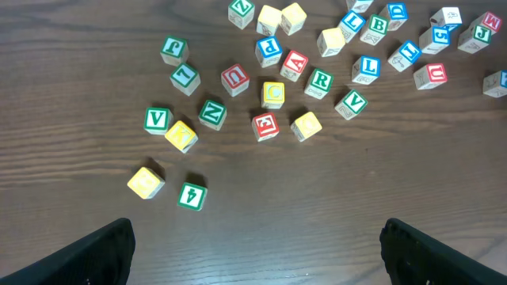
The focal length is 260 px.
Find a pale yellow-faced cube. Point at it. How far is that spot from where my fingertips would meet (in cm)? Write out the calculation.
Where the fingertips would meet: at (252, 233), depth ~ 9.5 cm
Pale yellow-faced cube: at (270, 16), depth ~ 38.8 cm
Ahead = object depth - fingertip depth = 38.8 - 9.5 = 29.3 cm
Right of the fingertips ~ 2.4 cm
Down from the fingertips ~ -22.5 cm
Total distance = sqrt(ahead**2 + right**2 + down**2) = sqrt(29.3**2 + 2.4**2 + (-22.5)**2) = 37.0 cm
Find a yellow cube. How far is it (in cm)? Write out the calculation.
Pixel: (182, 137)
Edges: (172, 127), (191, 146)
Apparent size = sqrt((191 - 172)**2 + (146 - 127)**2) = 27 px
Physical size ~ 3.5 cm
Distance = focal length * physical size / apparent size = 260 * 3.5 / 27 = 33.7 cm
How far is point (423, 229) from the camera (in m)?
0.381
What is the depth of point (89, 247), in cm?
7.4
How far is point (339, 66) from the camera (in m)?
0.418
